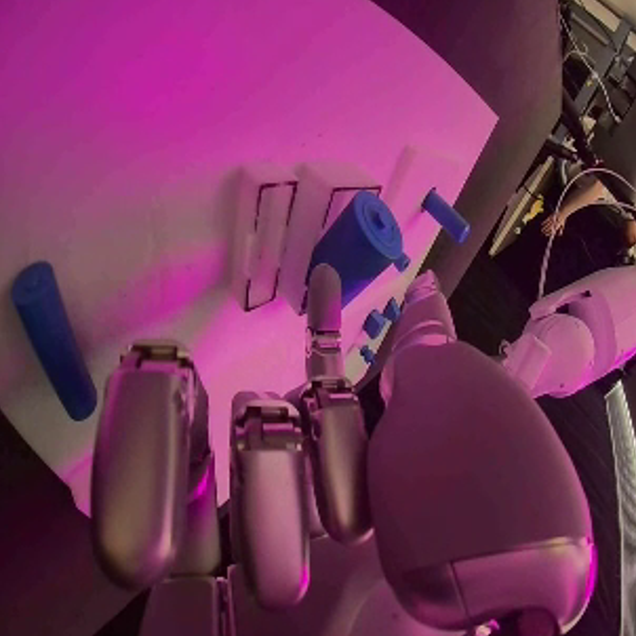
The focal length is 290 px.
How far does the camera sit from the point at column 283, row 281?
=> Roughly 14.6 centimetres from the viewpoint.
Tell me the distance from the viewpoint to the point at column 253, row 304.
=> The camera is 14.1 centimetres from the point at column 253, row 304.
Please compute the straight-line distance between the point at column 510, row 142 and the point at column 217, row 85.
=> approx 40.3 centimetres
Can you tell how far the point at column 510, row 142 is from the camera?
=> 31.4 centimetres from the camera.
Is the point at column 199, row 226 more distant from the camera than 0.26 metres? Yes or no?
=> No
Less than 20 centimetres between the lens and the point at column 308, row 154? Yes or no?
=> Yes
